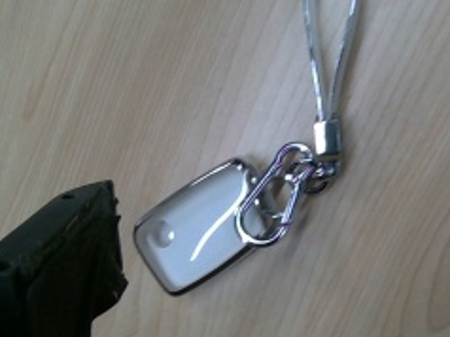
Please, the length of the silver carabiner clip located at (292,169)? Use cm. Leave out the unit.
4.5
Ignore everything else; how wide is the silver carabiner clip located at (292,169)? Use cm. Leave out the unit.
1.9
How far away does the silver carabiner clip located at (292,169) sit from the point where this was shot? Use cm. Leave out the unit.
16.9
